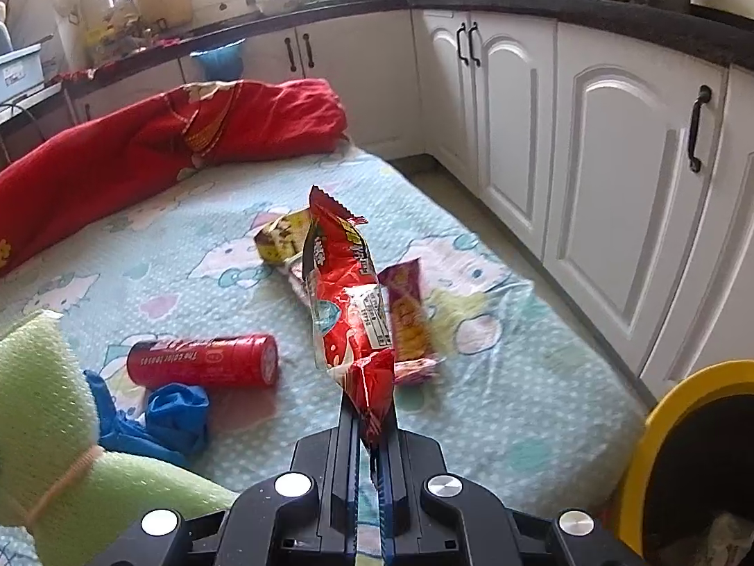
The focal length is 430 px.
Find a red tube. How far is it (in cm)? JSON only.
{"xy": [204, 362], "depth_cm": 21.9}
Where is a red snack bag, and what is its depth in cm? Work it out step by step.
Pixel: (345, 305)
Edges: (313, 319), (385, 299)
Span in the image = √((385 - 313)² + (319 - 299)²) = 75 px
Physical span ≈ 2.4 cm
Distance = focal length × physical span / span in the image = 430 × 2.4 / 75 = 13.8 cm
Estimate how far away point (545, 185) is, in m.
0.886
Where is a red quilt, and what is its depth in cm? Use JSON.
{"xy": [127, 172], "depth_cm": 46.9}
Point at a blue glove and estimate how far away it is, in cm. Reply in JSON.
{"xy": [177, 418], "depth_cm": 19.2}
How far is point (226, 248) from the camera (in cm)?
35.6
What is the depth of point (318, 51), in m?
1.301
